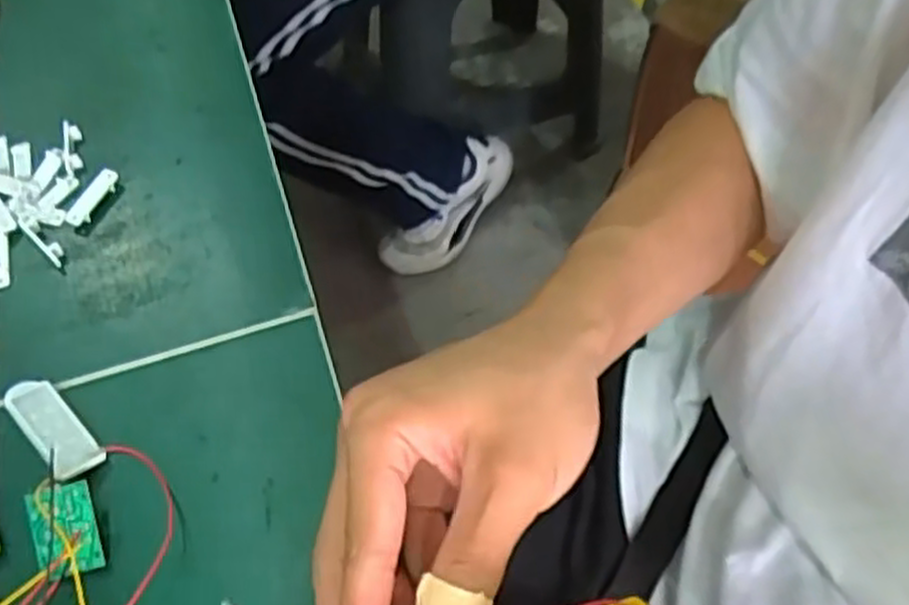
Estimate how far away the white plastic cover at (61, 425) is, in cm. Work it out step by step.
Opposite edges: (22, 382), (85, 472)
Actual size ~ 5.0 cm
Size in pixels = sqrt((85 - 22)**2 + (472 - 382)**2) = 110 px
Focal length ~ 790 px
Distance = focal length * actual size / size in pixels = 790 * 5.0 / 110 = 35.9 cm
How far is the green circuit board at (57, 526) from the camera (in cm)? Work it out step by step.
Opposite edges: (60, 483), (81, 573)
Actual size ~ 3.7 cm
Size in pixels = sqrt((81 - 60)**2 + (573 - 483)**2) = 92 px
Distance = focal length * actual size / size in pixels = 790 * 3.7 / 92 = 31.8 cm
